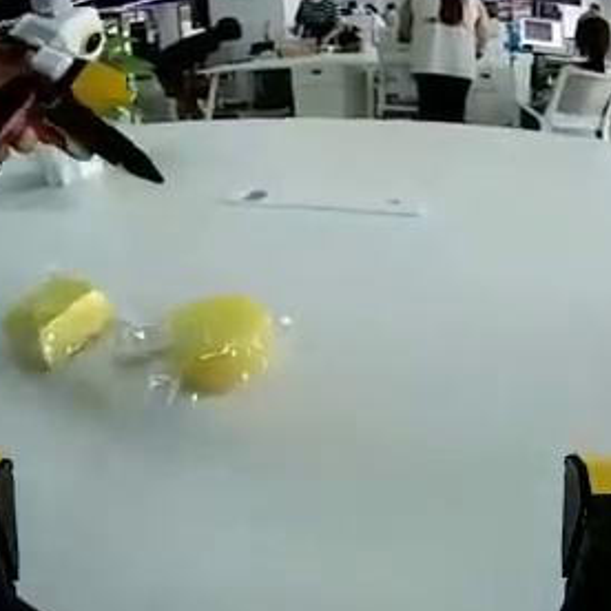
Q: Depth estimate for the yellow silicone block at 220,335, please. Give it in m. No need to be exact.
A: Close to 0.34 m.
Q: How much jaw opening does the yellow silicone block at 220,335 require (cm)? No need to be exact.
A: roughly 8 cm
